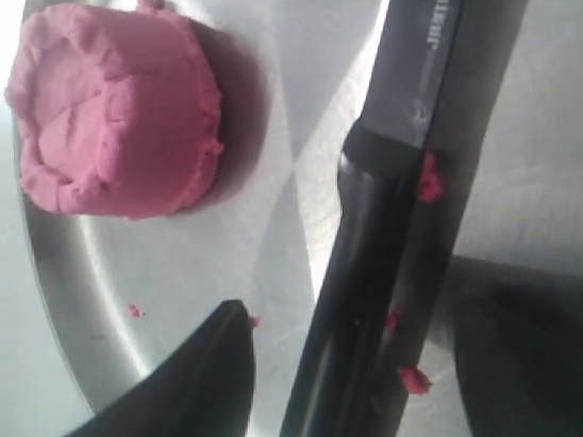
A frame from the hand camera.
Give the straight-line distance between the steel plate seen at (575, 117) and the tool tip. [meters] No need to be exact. 0.07 m
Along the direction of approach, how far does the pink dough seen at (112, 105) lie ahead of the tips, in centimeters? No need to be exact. 4 cm
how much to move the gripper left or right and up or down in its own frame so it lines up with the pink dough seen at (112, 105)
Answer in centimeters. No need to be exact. 6 cm left, 5 cm up
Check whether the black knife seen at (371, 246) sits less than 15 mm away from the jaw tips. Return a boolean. false
